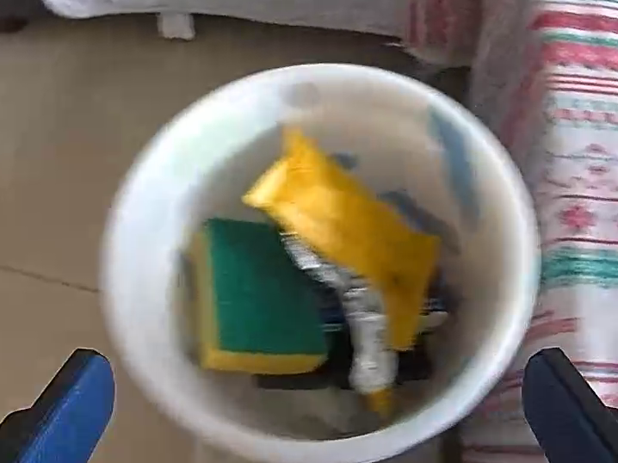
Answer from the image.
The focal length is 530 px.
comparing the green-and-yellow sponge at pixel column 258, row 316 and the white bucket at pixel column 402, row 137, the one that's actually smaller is the green-and-yellow sponge.
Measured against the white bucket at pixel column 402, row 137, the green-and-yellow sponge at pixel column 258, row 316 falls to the left in the image.
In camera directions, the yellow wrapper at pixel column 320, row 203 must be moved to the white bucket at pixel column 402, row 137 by 4.2 cm to the right, 3.4 cm up and 0.2 cm forward.
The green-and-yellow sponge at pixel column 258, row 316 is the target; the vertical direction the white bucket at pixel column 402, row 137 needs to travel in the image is down.
